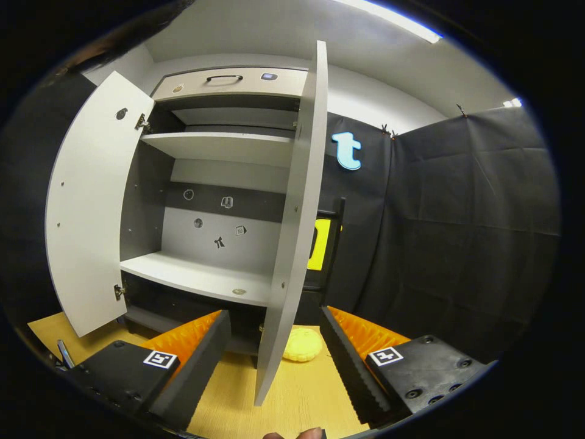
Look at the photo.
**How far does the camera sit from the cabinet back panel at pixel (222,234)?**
about 69.4 cm

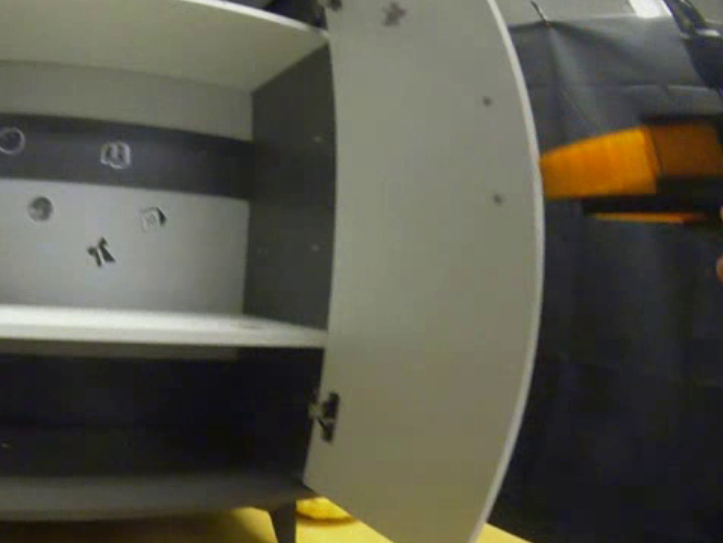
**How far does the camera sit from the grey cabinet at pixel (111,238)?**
about 65.3 cm

